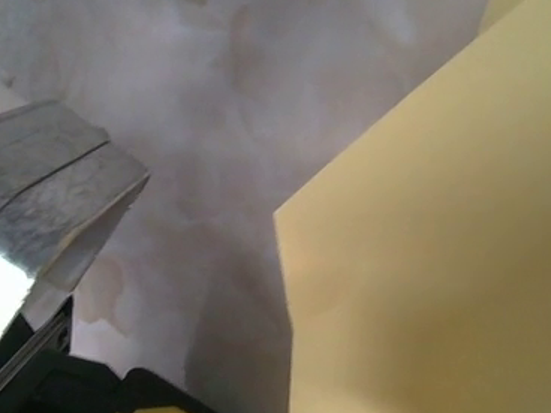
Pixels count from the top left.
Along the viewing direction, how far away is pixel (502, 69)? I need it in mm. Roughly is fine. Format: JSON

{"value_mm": 100}

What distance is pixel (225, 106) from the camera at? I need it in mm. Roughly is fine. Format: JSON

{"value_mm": 163}

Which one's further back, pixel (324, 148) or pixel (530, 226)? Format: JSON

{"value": "pixel (324, 148)"}

